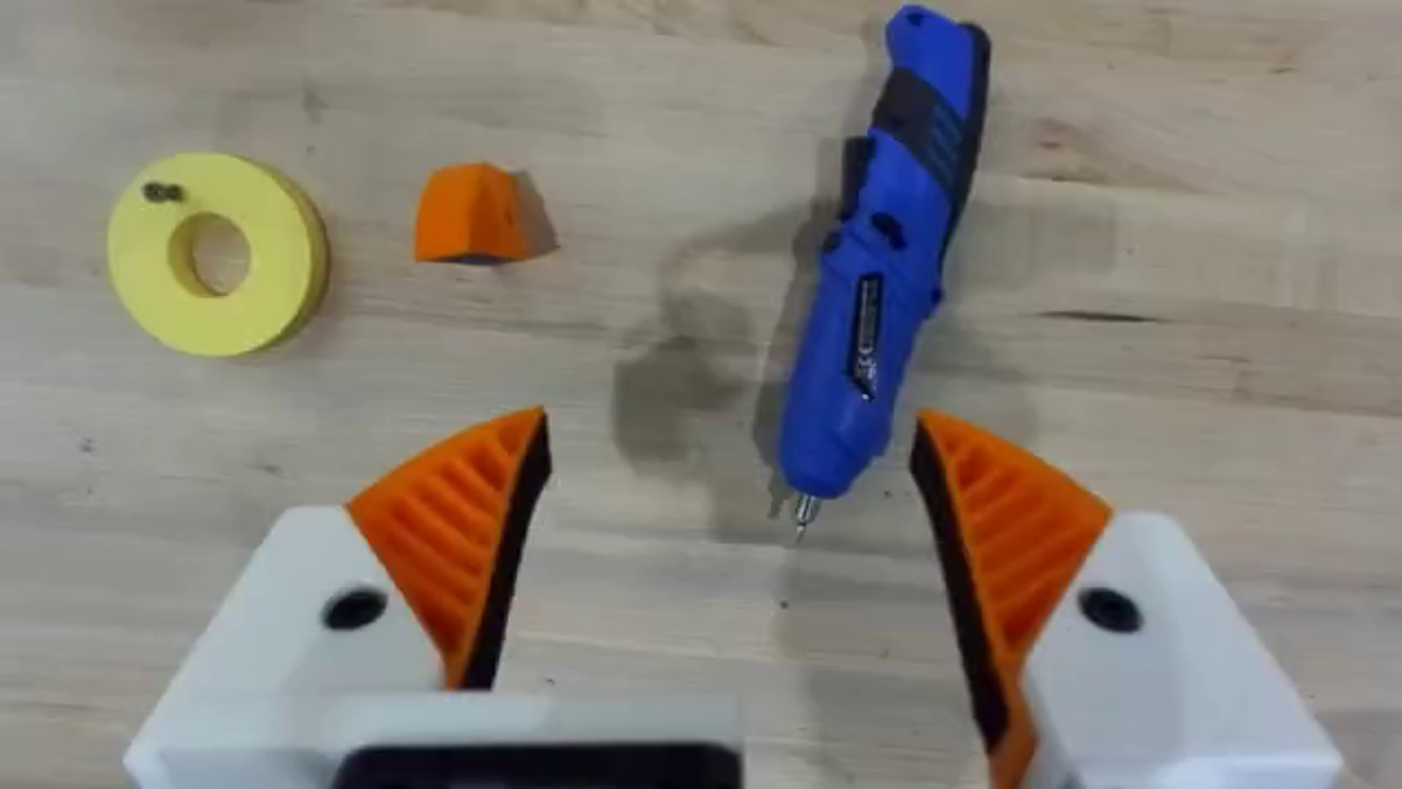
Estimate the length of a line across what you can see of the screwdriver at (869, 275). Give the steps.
Real span: about 5.2 cm
Endpoints: (820, 263), (941, 294)
Apparent span = sqrt((941 - 820)^2 + (294 - 263)^2) = 125 px
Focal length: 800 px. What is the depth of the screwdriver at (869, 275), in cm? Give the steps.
Distance = focal length * real span / apparent span = 800 * 5.2 / 125 = 33.3 cm
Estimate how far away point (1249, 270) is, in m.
0.362
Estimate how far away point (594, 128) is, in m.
0.356
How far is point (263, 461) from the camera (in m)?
0.376
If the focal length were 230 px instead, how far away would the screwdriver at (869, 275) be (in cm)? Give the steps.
Distance = focal length * real span / apparent span = 230 * 5.2 / 125 = 9.6 cm
